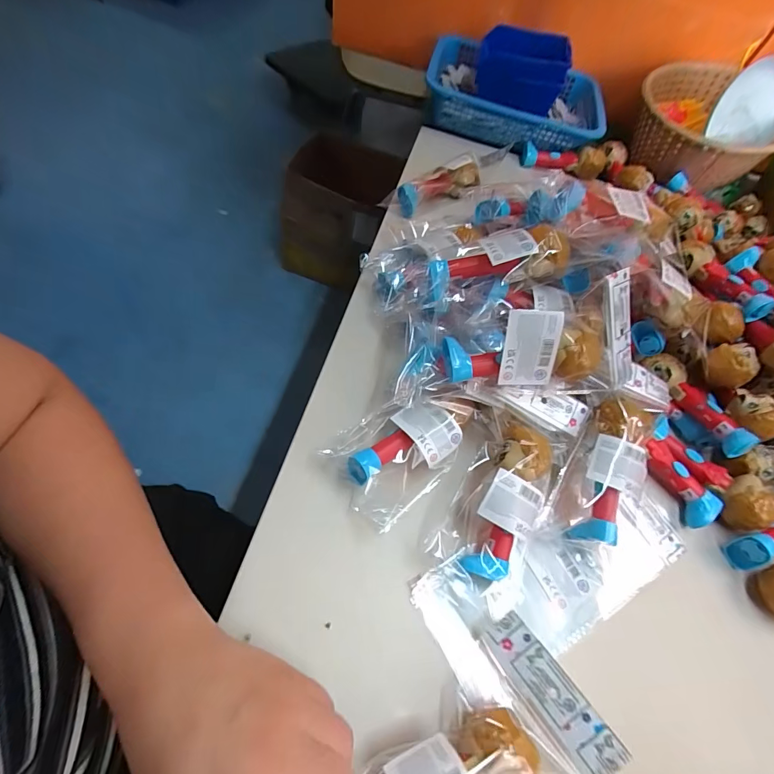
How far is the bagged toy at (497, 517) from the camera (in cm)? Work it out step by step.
Opposite edges: (523, 421), (465, 616)
True span ~ 16.4 cm
Apparent span = sqrt((523 - 465)**2 + (616 - 421)**2) = 203 px
Focal length ~ 410 px
Depth = focal length * true span / apparent span = 410 * 16.4 / 203 = 33.1 cm
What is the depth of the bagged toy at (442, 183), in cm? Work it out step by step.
Opposite edges: (397, 205), (479, 164)
True span ~ 12.0 cm
Apparent span = sqrt((479 - 397)**2 + (205 - 164)**2) = 92 px
Depth = focal length * true span / apparent span = 410 * 12.0 / 92 = 53.5 cm
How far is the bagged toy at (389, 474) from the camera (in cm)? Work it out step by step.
Opposite edges: (352, 508), (465, 402)
True span ~ 13.0 cm
Apparent span = sqrt((465 - 352)**2 + (508 - 402)**2) = 155 px
Depth = focal length * true span / apparent span = 410 * 13.0 / 155 = 34.4 cm
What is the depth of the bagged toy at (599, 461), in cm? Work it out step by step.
Opposite edges: (638, 401), (574, 540)
True span ~ 13.1 cm
Apparent span = sqrt((638 - 574)**2 + (540 - 401)**2) = 153 px
Depth = focal length * true span / apparent span = 410 * 13.1 / 153 = 35.1 cm
